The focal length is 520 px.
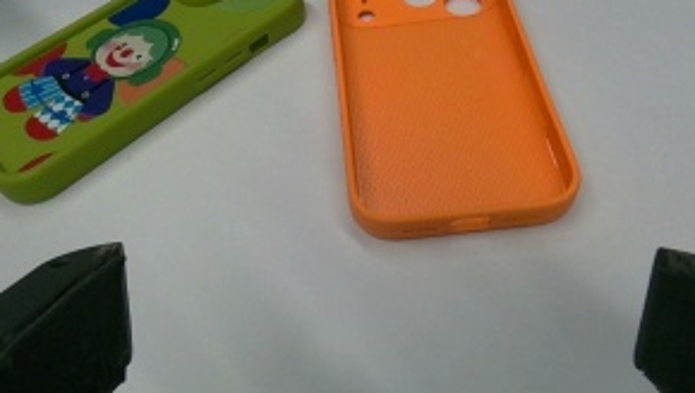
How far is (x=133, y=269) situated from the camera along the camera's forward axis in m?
0.17

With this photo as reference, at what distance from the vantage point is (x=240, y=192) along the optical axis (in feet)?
0.62

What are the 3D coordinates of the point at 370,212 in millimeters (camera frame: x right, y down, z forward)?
(7, 5, 170)

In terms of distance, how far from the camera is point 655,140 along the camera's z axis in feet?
0.61

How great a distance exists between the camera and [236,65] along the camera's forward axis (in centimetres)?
22.6

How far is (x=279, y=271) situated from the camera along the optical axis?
16.8 centimetres

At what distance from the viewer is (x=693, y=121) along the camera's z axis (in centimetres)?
18.9

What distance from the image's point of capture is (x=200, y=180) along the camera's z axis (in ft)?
0.64

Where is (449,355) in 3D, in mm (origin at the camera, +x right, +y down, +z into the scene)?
(29, 45, 147)

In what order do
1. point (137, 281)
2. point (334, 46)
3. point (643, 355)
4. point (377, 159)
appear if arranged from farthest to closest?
point (334, 46)
point (377, 159)
point (137, 281)
point (643, 355)

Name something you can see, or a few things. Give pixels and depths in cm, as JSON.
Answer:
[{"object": "orange case", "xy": [454, 101], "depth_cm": 20.4}]

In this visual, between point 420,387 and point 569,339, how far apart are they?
0.04 metres

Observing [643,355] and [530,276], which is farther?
[530,276]

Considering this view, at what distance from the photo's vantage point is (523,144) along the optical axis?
7.43 inches

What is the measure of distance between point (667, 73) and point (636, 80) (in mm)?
12

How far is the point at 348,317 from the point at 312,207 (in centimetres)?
4.4

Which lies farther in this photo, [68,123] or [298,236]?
[68,123]

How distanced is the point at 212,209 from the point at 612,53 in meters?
0.17
